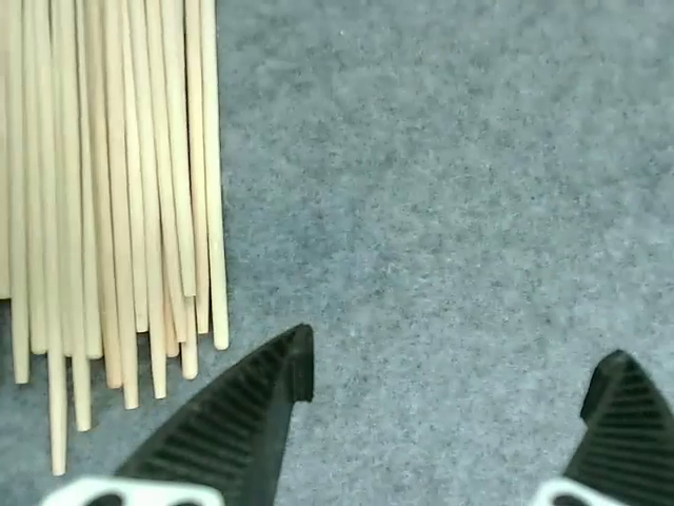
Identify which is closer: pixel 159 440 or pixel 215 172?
pixel 159 440

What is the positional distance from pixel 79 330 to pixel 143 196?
0.05 m

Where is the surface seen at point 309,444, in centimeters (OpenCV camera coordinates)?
(-1.6, 7.6, 18.8)

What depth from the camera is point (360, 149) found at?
0.19 metres

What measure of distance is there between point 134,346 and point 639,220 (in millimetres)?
211

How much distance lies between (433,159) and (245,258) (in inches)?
3.41

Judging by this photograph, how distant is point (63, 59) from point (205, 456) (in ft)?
0.54

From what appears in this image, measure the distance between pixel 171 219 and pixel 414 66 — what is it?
11.5cm

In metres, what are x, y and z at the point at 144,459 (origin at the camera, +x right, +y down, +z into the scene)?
(-0.035, 0.035, 0.081)

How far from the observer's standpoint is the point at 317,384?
0.19 m

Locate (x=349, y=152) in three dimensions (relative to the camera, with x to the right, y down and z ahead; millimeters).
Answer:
(0, -41, 193)

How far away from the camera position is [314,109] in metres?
0.19

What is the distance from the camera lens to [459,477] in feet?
0.64

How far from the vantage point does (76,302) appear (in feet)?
0.57

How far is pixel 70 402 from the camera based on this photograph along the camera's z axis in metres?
0.18

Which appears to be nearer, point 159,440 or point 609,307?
point 159,440

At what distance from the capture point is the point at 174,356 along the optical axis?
18.4 cm

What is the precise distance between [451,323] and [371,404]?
46 millimetres

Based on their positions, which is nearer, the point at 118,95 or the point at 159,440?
the point at 159,440

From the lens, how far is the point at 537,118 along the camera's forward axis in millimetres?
202

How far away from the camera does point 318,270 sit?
0.19 meters
